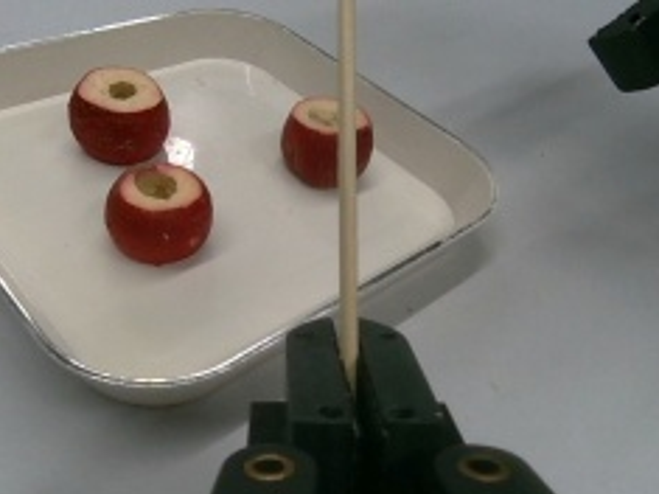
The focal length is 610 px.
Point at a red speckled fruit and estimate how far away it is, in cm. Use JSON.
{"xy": [119, 110], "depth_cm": 18.3}
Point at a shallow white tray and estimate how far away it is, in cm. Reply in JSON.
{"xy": [155, 329], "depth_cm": 15.7}
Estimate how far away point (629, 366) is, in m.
0.174
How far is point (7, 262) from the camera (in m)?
0.166
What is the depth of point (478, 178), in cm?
19.8
